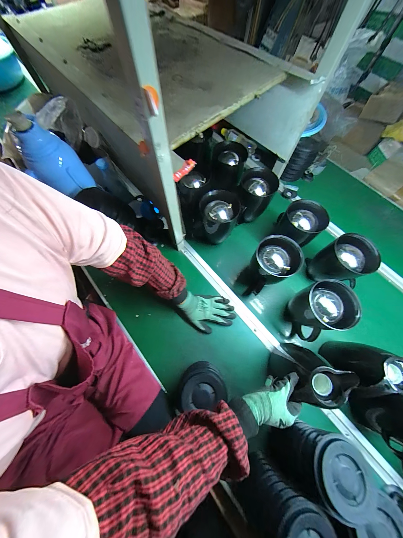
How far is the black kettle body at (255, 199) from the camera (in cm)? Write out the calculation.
Opposite edges: (271, 171), (239, 223)
Physical span: about 23.8 cm
Span in the image = sqrt((271 - 239)^2 + (223 - 171)^2) = 61 px
Focal length: about 170 px
Depth = focal length * physical span / span in the image = 170 * 23.8 / 61 = 66.3 cm
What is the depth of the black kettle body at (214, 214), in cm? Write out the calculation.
Opposite edges: (225, 190), (208, 243)
Physical span: about 20.6 cm
Span in the image = sqrt((225 - 208)^2 + (243 - 190)^2) = 56 px
Depth = focal length * physical span / span in the image = 170 * 20.6 / 56 = 62.5 cm
